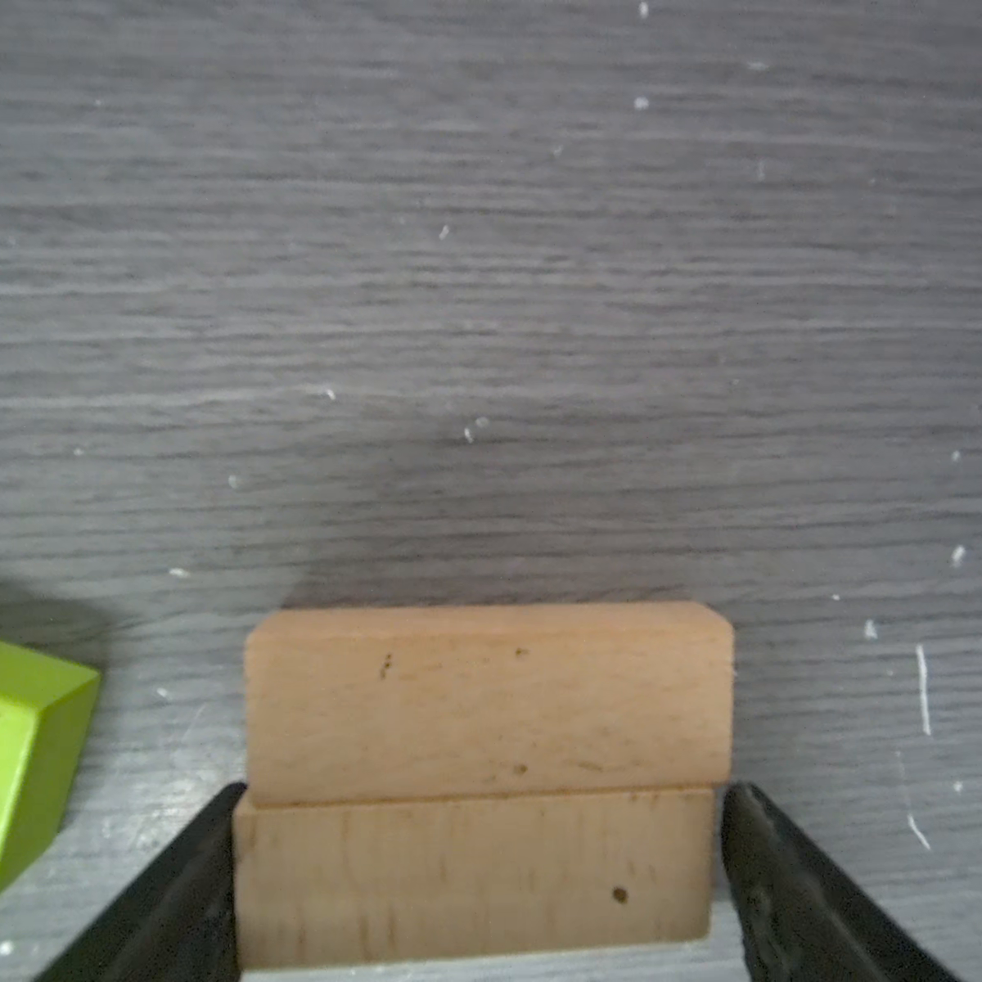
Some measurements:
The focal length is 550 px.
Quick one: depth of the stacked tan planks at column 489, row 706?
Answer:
It's 3.3 inches away.
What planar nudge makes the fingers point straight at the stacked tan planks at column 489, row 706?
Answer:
Jog 0.1 inches to the left and 0.9 inches up.
